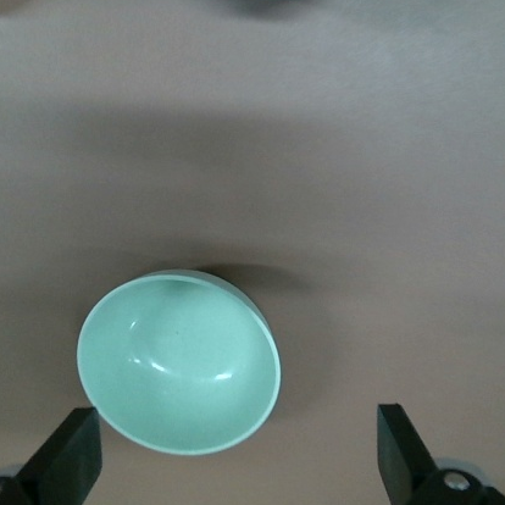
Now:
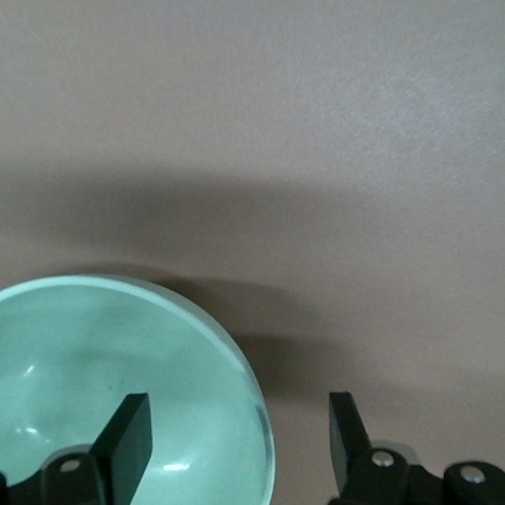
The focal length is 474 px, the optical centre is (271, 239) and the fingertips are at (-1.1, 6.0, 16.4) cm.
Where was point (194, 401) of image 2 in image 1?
[230, 339]
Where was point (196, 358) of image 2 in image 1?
[230, 312]
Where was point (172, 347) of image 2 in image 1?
[214, 306]
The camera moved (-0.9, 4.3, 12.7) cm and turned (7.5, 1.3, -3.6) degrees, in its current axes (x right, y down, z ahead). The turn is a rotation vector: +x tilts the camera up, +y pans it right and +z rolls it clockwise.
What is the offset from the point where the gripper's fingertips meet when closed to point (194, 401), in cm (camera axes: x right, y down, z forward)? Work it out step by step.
Same point in image 1: (230, 339)
Lens distortion: small, but there's too little parallax to triangulate reliably
Depth by eye ~ 21.2 cm
Right of the camera = (x - centre x) * depth / focal length = (194 - 271) * 21.2 / 474 = -3.4 cm
Down from the camera = (y - centre y) * depth / focal length = (401 - 239) * 21.2 / 474 = 7.2 cm
Offset = (right, down, depth) - fingertips = (-3.4, 7.2, 21.2) - (-1.1, 6.0, 16.4) = (-2.3, 1.2, 4.8) cm
Between the fingers? no
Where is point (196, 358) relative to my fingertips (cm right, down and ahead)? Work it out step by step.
Same point in image 1: (230, 312)
Lens distortion: small
Without the rotation = (230, 312) rotated by (-7.5, -1.3, 3.6) degrees = (211, 374)
Disparity in y = 374 - 358 = 16 px
Pixels from centre = 374 - 239 = 135 px
Depth = (focal length * move down - pixels from centre * move ahead) / disparity = (474 * 4.3 - 135 * 12.7) / 16 = (2038.2 - 1714.5) / 16 = 323.7 / 16 = 20.2 cm
Right of the camera = (x - centre x) * depth / focal length = (196 - 271) * 20.2 / 474 = -3.2 cm
Down from the camera = (y - centre y) * depth / focal length = (358 - 239) * 20.2 / 474 = 5.1 cm
Offset = (right, down, depth) - fingertips = (-3.2, 5.1, 20.2) - (-1.1, 6.0, 16.4) = (-2.1, -0.9, 3.8) cm
Between the fingers? no
